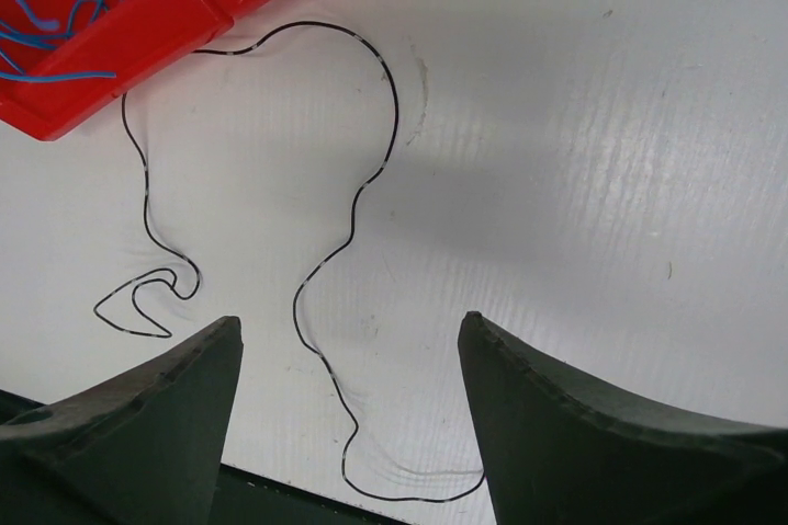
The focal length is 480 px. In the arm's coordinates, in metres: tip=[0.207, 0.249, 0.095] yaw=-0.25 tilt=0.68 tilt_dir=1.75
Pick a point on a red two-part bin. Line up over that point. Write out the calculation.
Red two-part bin: at (148, 32)
Where the gripper would land: (406, 261)
Error right in the image ≈ -0.103 m
Error up in the image ≈ 0.100 m
Image right, in the arm's axes = (cos(yaw), sin(yaw)) = (cos(-0.25), sin(-0.25)) = (0.969, -0.247)
Image up, in the arm's axes = (-sin(yaw), cos(yaw)) = (0.247, 0.969)
Move = error right · image right + error up · image up = -0.103 · (0.969, -0.247) + 0.100 · (0.247, 0.969) = (-0.075, 0.122) m
New position = tip + move = (0.207, 0.249) + (-0.075, 0.122) = (0.132, 0.371) m
Length of the move = √((-0.075)² + 0.122²) = 0.143 m
Lined up before the move (within 0.02 m)? 0.143 ≥ 0.02, so no
